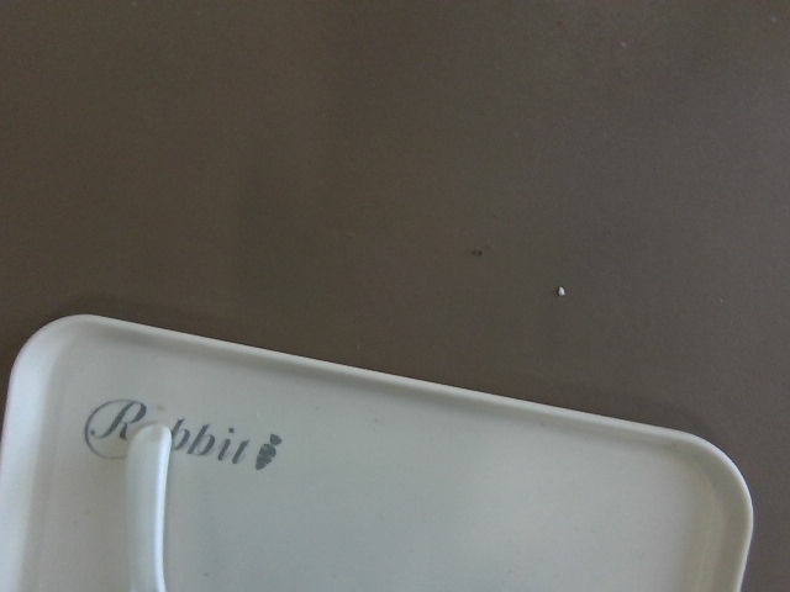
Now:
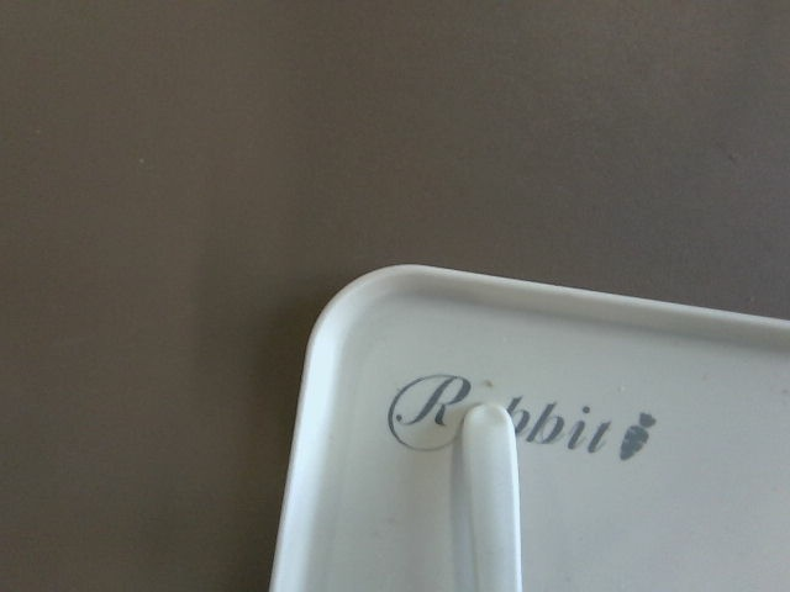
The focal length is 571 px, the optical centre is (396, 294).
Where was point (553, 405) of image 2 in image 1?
[207, 426]
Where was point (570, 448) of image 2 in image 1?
[219, 459]
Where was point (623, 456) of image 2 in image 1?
[258, 467]
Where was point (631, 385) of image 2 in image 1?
[264, 412]
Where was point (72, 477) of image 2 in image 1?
out of view
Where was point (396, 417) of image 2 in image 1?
[90, 432]
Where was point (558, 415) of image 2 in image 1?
[211, 433]
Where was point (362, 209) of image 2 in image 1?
[69, 265]
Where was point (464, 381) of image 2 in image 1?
[142, 405]
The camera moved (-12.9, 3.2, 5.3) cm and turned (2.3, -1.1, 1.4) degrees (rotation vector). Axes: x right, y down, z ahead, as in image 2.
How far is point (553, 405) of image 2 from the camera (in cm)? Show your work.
Match in image 1: (207, 426)
Lens distortion: small
With the camera's turn undone = (207, 426) rotated by (-2.3, 1.1, -1.4) degrees = (221, 454)
Shift in x = 221 - 553 = -332 px
Pixels from centre = 221 - 396 = -175 px
Depth = (focal length * move right - pixels from centre * move ahead) / shift = (571 * (-12.9) - (-175) * 5.3) / (-332) = (-7365.9 - (-927.5)) / (-332) = -6438.4 / (-332) = 19.4 cm
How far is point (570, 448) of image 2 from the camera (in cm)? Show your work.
Match in image 1: (219, 459)
Lens distortion: small
With the camera's turn undone = (219, 459) rotated by (-2.3, 1.1, -1.4) degrees = (233, 487)
Shift in x = 233 - 570 = -337 px
Pixels from centre = 233 - 396 = -163 px
Depth = (focal length * move right - pixels from centre * move ahead) / shift = (571 * (-12.9) - (-163) * 5.3) / (-337) = (-7365.9 - (-863.9)) / (-337) = -6502 / (-337) = 19.3 cm
